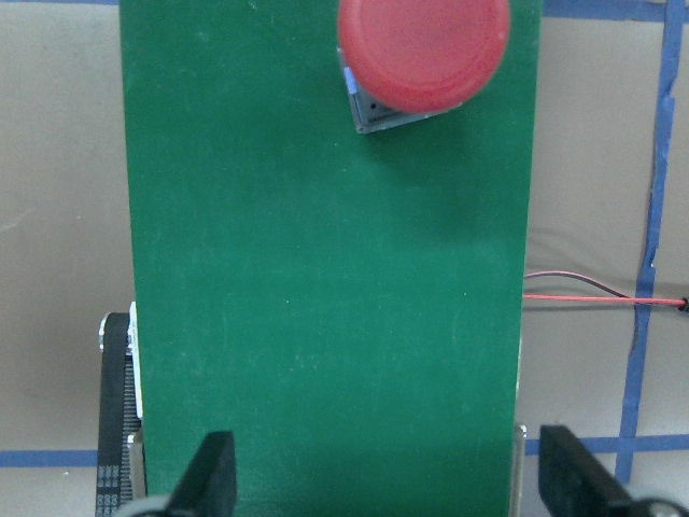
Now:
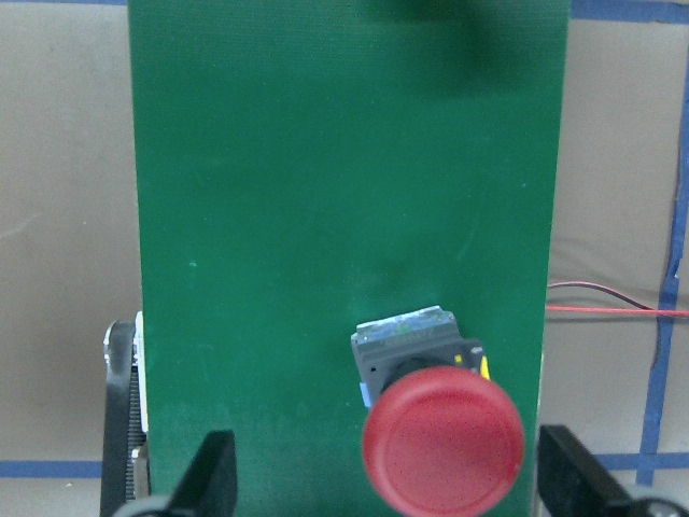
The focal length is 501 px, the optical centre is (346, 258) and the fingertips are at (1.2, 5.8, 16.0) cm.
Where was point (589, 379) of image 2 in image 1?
[568, 365]
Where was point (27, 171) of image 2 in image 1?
[21, 167]
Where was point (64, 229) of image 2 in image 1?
[58, 224]
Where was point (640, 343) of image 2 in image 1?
[617, 330]
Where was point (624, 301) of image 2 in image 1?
[602, 289]
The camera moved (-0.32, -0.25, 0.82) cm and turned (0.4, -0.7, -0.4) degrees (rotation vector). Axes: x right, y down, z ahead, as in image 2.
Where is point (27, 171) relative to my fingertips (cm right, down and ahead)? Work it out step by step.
Match in image 1: (21, 167)
Lens distortion: small
Without the rotation = (21, 167) rotated by (-0.4, 0.7, 0.4) degrees = (31, 169)
Shift in x = 31 - 27 = 4 px, too small to triangulate
Depth by eye: about 24.1 cm
Right of the camera = (x - centre x) * depth / focal length = (27 - 346) * 24.1 / 501 = -15.3 cm
Down from the camera = (y - centre y) * depth / focal length = (171 - 258) * 24.1 / 501 = -4.2 cm
From the fingertips = (right, down, depth) - fingertips = (-15.3, -4.2, 24.1) - (1.2, 5.8, 16.0) = (-16.5, -10.0, 8.1) cm
Between the fingers? no
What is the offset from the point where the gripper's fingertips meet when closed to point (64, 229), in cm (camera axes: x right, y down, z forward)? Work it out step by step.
Match in image 1: (58, 224)
Lens distortion: small
Without the rotation = (58, 224) rotated by (-0.4, 0.7, 0.4) degrees = (66, 226)
Shift in y = 226 - 229 = -3 px, too small to triangulate
Depth by eye: about 24.6 cm
Right of the camera = (x - centre x) * depth / focal length = (64 - 346) * 24.6 / 501 = -13.8 cm
Down from the camera = (y - centre y) * depth / focal length = (229 - 258) * 24.6 / 501 = -1.4 cm
From the fingertips = (right, down, depth) - fingertips = (-13.8, -1.4, 24.6) - (1.2, 5.8, 16.0) = (-15.0, -7.2, 8.6) cm
Between the fingers? no
